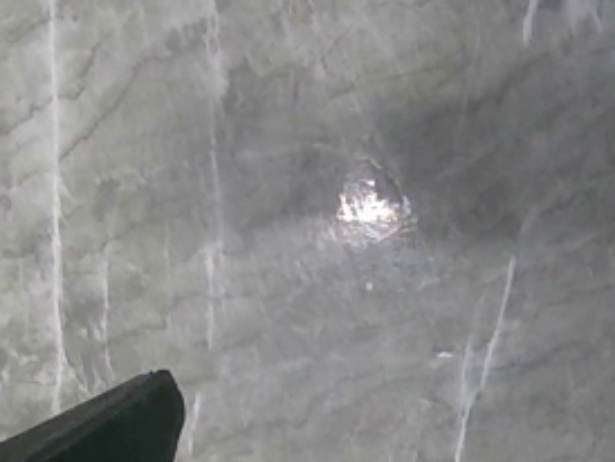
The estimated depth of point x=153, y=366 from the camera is 23 centimeters.
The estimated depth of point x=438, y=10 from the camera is 18 centimeters.
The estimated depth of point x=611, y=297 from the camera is 20 centimeters.
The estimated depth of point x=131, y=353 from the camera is 23 centimeters.
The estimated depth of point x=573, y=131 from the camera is 19 centimeters.
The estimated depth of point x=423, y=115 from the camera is 19 centimeters.
